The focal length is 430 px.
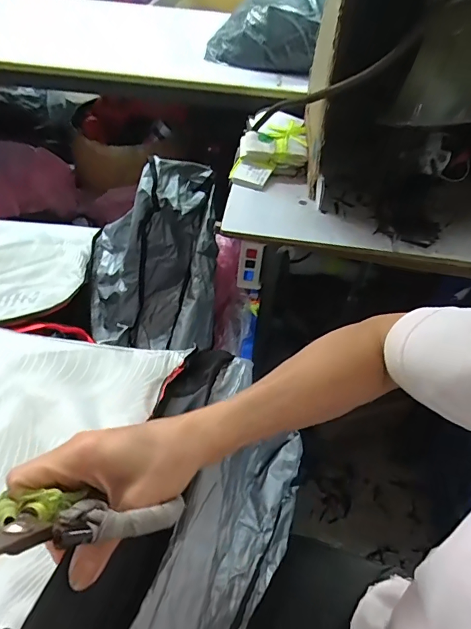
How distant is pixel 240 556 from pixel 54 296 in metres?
0.603

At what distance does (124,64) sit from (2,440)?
4.782 ft

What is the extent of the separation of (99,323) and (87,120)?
59.7 centimetres

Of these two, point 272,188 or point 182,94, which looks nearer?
point 272,188

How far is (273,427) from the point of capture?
328 millimetres

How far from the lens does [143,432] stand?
27.0 centimetres

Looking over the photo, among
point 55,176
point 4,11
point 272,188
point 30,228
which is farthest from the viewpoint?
point 4,11

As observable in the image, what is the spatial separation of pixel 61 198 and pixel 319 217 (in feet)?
2.374

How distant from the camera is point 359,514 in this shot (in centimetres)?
104.5

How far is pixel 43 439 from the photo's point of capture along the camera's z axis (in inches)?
16.33

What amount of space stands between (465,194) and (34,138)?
5.217 ft

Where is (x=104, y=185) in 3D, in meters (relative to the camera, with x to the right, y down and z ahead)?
(-0.352, -0.345, 1.156)

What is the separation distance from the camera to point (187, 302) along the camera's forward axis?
838mm

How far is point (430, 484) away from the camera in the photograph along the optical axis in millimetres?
1134

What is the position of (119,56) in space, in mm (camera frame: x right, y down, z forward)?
(-392, -871, 1457)

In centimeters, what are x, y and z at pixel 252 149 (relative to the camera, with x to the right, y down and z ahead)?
(3.0, -29.7, 77.7)

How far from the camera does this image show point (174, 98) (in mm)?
986

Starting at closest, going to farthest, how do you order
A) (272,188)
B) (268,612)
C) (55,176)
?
(268,612) → (272,188) → (55,176)

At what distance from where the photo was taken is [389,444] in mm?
1133

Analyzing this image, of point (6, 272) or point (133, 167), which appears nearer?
point (6, 272)

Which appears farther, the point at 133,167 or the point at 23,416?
the point at 133,167

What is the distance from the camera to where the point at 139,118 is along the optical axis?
110.1cm

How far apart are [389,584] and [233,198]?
58.9 centimetres
